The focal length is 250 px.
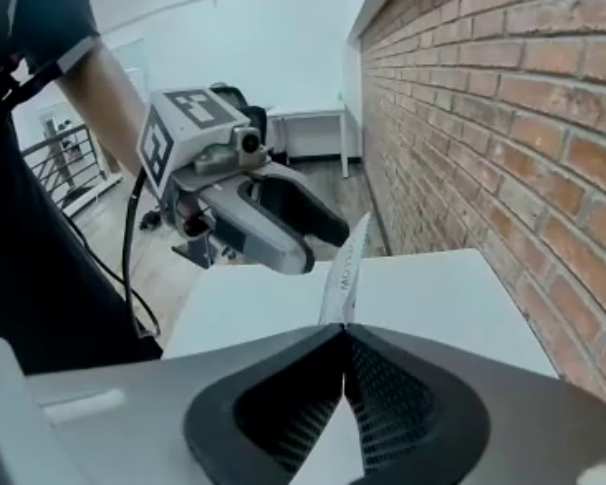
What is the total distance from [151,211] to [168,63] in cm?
177.7

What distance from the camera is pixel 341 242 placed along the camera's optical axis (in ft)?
0.68

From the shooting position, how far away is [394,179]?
47.87 inches

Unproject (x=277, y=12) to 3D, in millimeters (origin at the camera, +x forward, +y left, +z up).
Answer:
(1997, 377, 2375)

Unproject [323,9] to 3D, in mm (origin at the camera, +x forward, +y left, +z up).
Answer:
(1921, -113, 2390)

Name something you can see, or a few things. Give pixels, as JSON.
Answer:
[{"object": "thin white packet", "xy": [341, 277]}]

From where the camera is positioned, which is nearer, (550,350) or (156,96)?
(156,96)

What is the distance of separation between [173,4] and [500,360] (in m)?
3.81

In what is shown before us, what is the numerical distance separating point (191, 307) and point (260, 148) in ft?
1.19

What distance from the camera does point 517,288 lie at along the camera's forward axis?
33.5 centimetres

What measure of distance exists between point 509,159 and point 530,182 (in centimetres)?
6.9

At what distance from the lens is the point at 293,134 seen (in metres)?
2.83

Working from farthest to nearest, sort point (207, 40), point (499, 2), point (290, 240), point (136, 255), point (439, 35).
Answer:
point (207, 40), point (136, 255), point (439, 35), point (499, 2), point (290, 240)

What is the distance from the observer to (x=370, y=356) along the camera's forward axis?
0.09 meters

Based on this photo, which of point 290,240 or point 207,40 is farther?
point 207,40

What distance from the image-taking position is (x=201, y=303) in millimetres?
475

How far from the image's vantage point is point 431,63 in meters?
0.56

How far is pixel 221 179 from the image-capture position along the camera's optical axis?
199 millimetres
